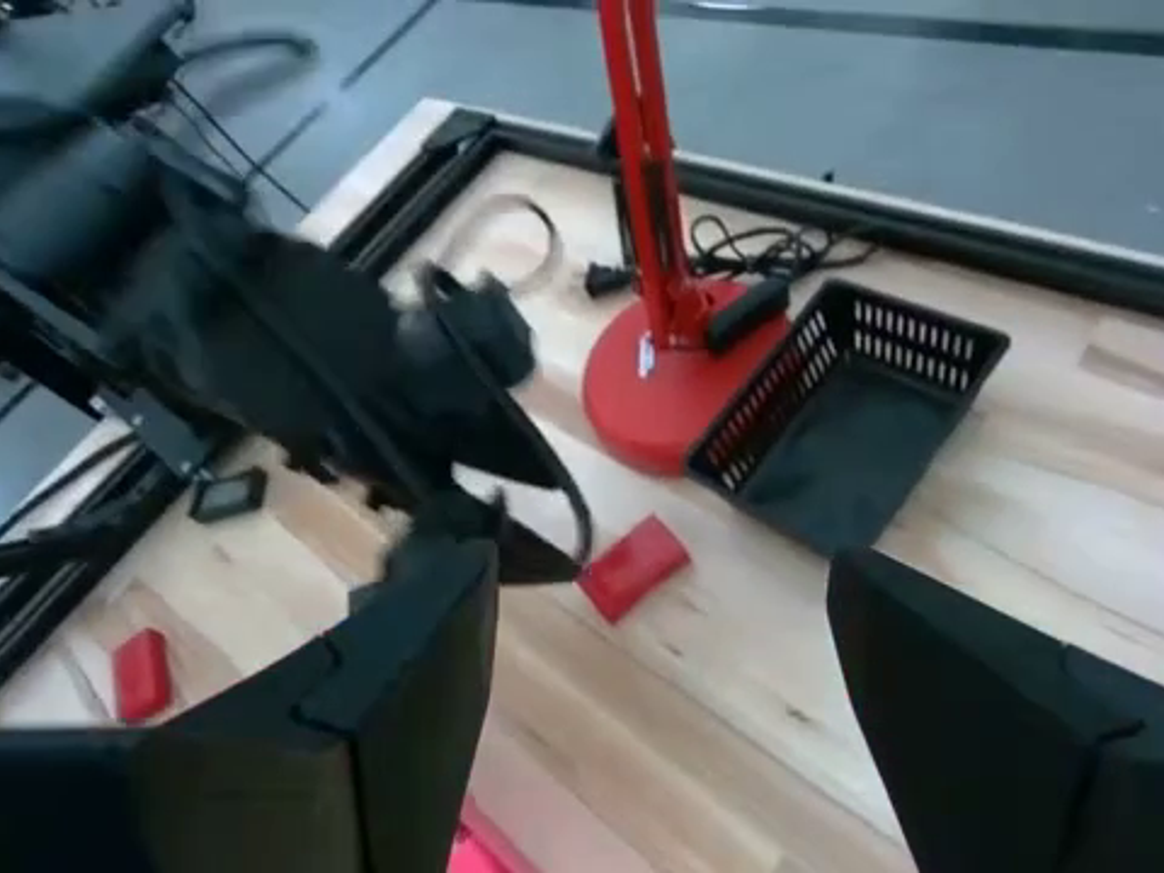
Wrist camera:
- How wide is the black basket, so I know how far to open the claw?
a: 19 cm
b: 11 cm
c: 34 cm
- b
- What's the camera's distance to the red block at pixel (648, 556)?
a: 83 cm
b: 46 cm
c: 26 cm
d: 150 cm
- b
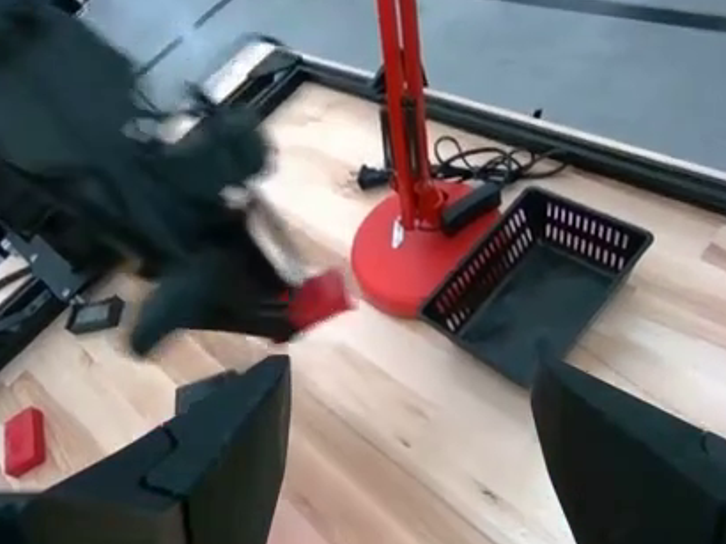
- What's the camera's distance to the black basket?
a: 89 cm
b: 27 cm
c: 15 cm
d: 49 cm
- d
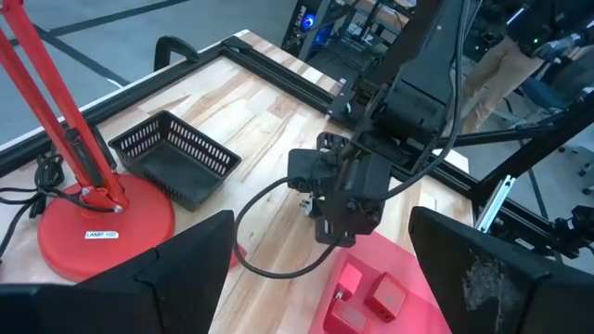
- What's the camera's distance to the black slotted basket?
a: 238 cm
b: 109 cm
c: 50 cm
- c
